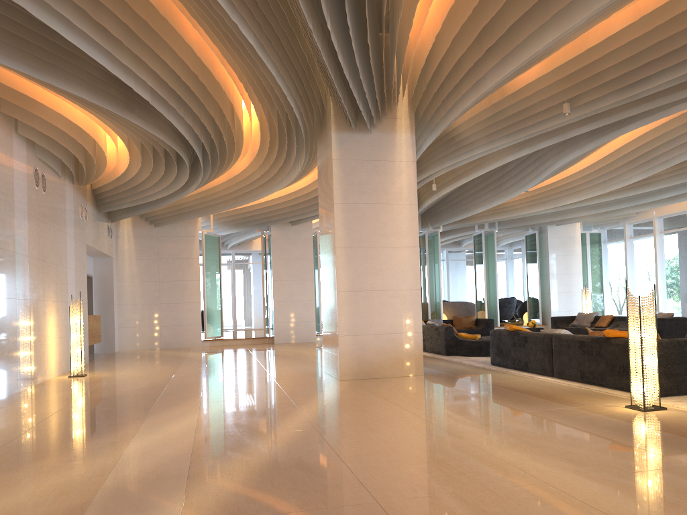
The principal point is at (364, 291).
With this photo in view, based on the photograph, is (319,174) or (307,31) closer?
(307,31)

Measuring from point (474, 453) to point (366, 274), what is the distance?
466 cm

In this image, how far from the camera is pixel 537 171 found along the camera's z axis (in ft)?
39.5

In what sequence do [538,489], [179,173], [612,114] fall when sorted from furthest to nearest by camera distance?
1. [179,173]
2. [612,114]
3. [538,489]

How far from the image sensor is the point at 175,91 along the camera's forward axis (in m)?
7.47

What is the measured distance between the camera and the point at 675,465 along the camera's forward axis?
363 cm

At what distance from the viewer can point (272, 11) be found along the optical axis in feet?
18.7

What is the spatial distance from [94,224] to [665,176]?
514 inches

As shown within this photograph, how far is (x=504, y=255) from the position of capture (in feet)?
91.8

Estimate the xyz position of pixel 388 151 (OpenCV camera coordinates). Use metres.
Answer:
(0.35, -2.04, 8.61)

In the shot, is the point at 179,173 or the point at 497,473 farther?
the point at 179,173

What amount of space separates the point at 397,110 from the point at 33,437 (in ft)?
20.5

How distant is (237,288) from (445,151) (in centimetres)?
1609

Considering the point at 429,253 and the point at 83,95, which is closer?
the point at 83,95

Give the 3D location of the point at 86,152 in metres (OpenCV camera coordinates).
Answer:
(-5.91, -2.97, 12.68)

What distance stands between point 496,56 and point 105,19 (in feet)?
12.7

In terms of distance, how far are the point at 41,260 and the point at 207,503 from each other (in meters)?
7.91

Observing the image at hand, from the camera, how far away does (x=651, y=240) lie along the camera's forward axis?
19.0 m

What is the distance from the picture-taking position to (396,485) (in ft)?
11.2

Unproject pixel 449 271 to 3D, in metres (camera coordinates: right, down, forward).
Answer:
(3.93, -0.91, 27.28)

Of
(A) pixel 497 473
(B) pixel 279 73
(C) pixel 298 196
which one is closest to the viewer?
(A) pixel 497 473

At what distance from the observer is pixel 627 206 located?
1625cm

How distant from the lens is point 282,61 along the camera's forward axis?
6.47m
